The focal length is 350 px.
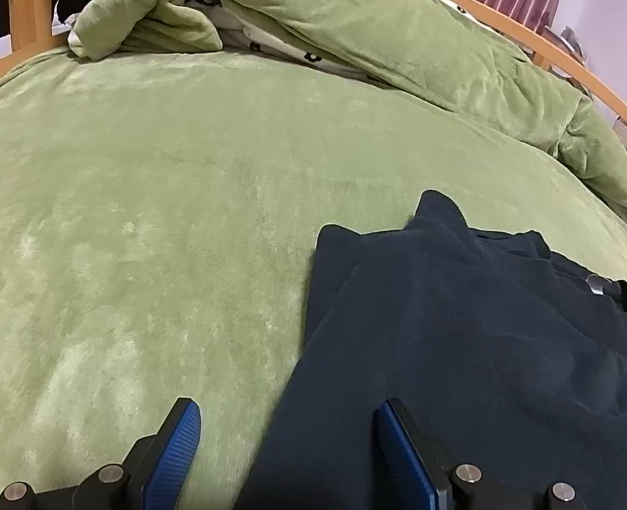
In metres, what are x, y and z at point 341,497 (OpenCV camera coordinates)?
(0.011, 0.078, 0.093)

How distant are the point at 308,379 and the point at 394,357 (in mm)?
39

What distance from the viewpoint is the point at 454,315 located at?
16.1cm

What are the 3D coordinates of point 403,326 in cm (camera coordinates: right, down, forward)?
(4.0, 3.1, 15.0)

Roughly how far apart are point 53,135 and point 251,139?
0.196 metres

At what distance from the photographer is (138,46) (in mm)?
494

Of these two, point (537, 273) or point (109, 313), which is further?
point (537, 273)

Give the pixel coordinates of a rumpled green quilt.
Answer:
[351, 17]

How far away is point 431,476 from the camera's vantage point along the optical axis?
6.6 centimetres

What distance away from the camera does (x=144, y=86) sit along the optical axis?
0.358 m

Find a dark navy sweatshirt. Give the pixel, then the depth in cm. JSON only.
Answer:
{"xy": [492, 375], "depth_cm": 13.9}

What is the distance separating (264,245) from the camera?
0.635ft

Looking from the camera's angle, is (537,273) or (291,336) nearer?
(291,336)

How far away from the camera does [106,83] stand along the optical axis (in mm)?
364

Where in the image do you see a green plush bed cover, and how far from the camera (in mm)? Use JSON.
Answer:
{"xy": [96, 238], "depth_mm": 171}

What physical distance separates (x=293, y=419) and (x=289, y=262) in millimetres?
94

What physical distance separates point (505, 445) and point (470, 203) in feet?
0.751

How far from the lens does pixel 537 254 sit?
24.9 centimetres

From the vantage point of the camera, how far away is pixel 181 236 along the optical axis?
7.28 inches

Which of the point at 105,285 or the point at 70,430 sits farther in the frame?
the point at 105,285
